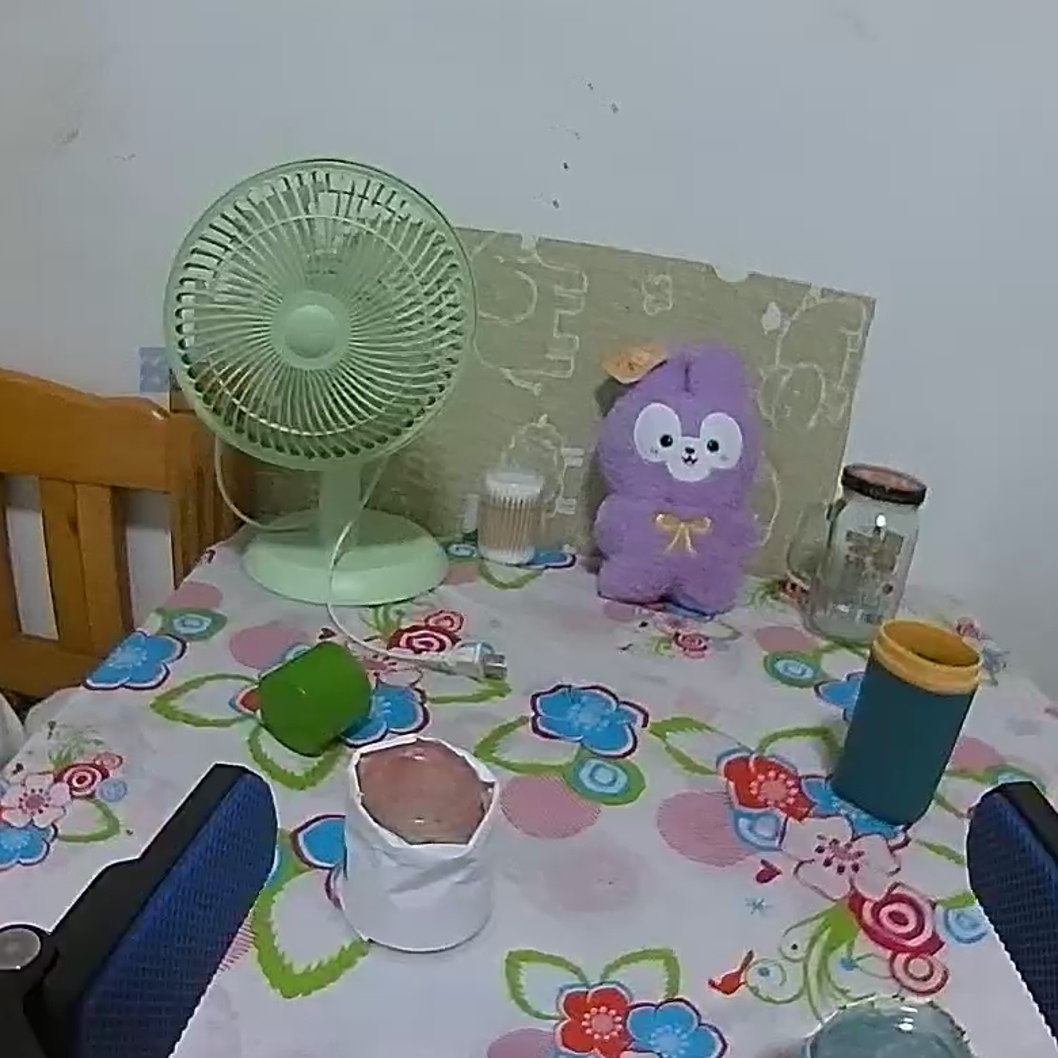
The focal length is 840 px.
Suppose the purple plush toy stays put and the white paper-wrapped cup gets nudged away from it. Seen from the camera, does the white paper-wrapped cup slide left or right? Format: JSON
Answer:
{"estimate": "left"}
Suppose an object were set at the exact midpoint of the green fan and the purple plush toy. Would it show up left of the green fan in the image? Format: JSON
Answer:
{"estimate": "no"}
After turning the picture upside down, would the green fan end up nearer the bottom edge than the white paper-wrapped cup? Format: JSON
Answer:
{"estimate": "yes"}
Where, right or left, would the green fan be in a left-right mirrored copy of the picture? Format: JSON
Answer:
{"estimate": "right"}
Of the white paper-wrapped cup and the green fan, is the white paper-wrapped cup the one that isn't nearer the camera? Format: JSON
Answer:
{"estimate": "no"}
